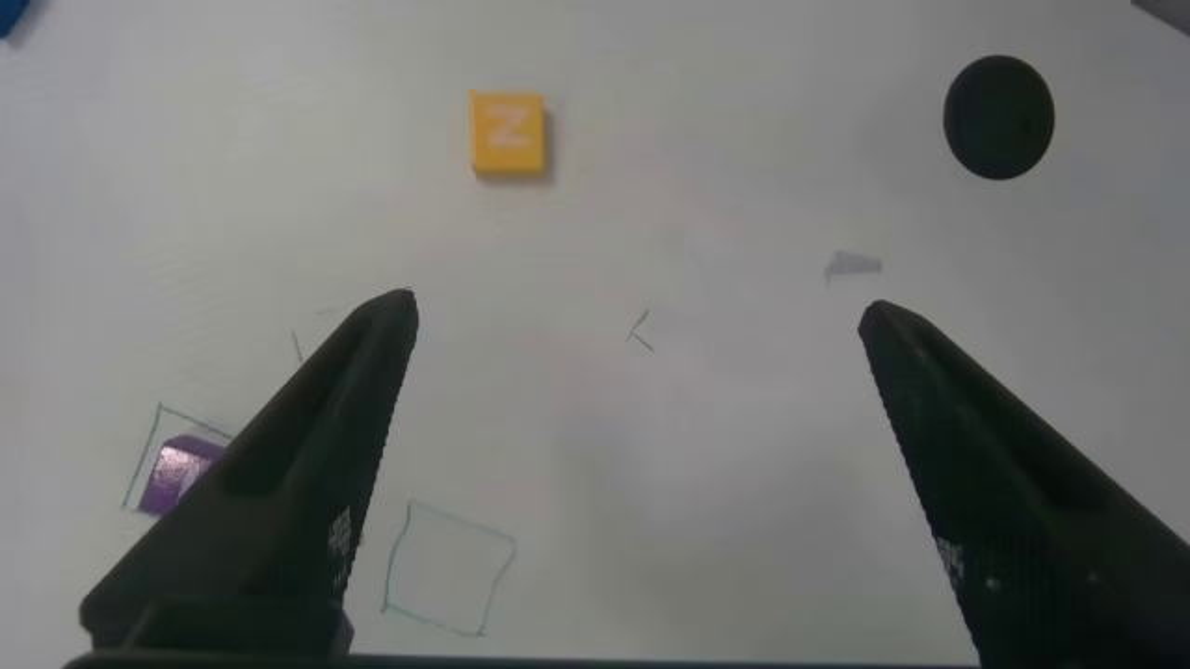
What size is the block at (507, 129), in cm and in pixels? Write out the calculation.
Physical span ≈ 3.2 cm
Edges: (507, 93), (507, 173)
Span in the image = 173 - 93 = 80 px
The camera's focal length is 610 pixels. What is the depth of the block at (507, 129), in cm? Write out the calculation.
Depth = focal length · physical span / span in the image = 610 · 3.2 / 80 = 24.4 cm
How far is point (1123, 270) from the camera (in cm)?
30.4
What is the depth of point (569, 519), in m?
0.273
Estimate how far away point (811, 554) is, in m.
0.289
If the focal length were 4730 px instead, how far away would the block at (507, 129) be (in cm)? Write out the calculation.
Depth = focal length · physical span / span in the image = 4730 · 3.2 / 80 = 189.2 cm
